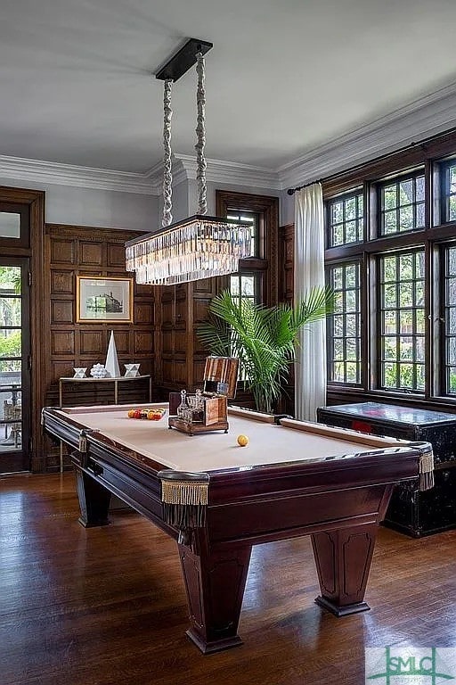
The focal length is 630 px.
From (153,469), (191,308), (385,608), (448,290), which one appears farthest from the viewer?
(191,308)

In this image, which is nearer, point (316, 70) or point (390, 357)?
point (316, 70)

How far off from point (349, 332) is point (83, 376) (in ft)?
8.70

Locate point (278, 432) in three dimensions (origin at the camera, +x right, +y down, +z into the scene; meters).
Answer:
(0.29, 0.51, 3.57)

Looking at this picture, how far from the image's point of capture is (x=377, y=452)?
2.71 m

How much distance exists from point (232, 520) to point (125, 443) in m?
0.81

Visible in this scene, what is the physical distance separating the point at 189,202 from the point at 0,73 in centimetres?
237

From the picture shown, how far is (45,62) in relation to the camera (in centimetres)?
391

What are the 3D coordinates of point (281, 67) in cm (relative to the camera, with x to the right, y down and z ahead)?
(35, -177, 404)

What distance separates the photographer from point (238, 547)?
2.60 metres

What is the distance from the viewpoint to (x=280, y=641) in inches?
109

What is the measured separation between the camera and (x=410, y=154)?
490cm

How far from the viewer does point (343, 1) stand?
3213 mm

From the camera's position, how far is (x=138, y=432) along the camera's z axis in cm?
360

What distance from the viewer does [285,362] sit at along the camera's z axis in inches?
231

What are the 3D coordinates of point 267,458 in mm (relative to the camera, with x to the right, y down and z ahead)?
(176, 516, 2781)

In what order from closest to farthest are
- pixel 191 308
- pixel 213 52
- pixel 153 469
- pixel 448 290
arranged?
pixel 153 469
pixel 213 52
pixel 448 290
pixel 191 308

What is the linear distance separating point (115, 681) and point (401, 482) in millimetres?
1461

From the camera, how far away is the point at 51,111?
187 inches

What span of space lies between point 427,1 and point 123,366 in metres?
4.49

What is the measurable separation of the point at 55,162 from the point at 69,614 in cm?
444

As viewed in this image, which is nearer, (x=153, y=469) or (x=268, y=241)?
(x=153, y=469)

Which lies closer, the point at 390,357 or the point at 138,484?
the point at 138,484
